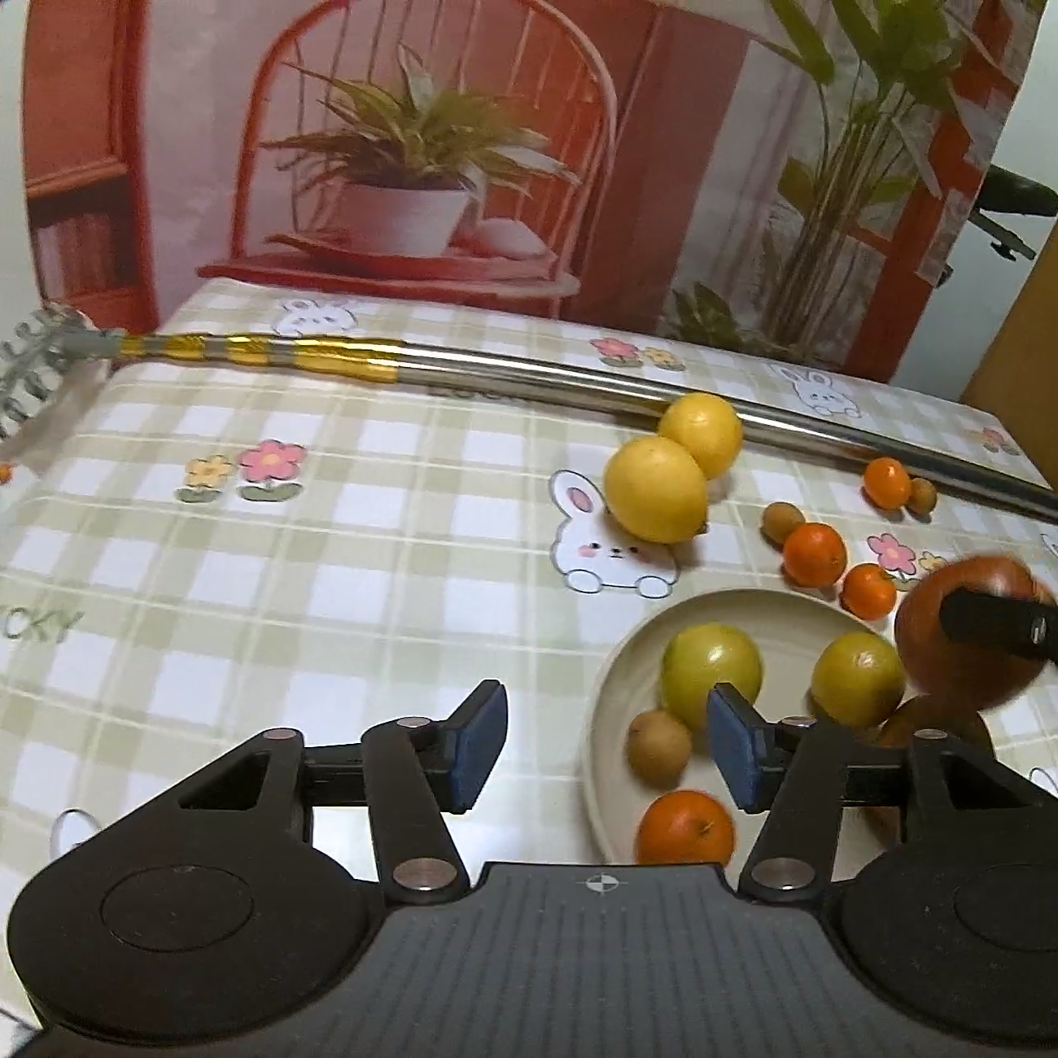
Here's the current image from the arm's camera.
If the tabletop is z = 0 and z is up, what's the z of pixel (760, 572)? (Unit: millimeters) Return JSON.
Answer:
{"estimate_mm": 0}
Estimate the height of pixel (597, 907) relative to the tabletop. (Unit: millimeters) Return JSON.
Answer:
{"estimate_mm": 173}
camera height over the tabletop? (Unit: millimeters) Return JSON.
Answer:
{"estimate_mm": 238}
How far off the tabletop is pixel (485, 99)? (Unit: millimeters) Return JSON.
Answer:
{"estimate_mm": 175}
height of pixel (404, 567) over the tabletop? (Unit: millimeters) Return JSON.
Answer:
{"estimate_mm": 0}
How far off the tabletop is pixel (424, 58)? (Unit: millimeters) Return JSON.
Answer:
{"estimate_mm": 217}
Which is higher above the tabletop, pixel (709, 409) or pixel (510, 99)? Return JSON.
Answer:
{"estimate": "pixel (510, 99)"}
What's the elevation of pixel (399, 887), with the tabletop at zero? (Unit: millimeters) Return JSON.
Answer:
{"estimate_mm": 166}
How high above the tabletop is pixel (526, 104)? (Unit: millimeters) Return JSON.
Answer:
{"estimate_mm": 175}
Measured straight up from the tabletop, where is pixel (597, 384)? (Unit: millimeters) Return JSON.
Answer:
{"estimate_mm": 23}
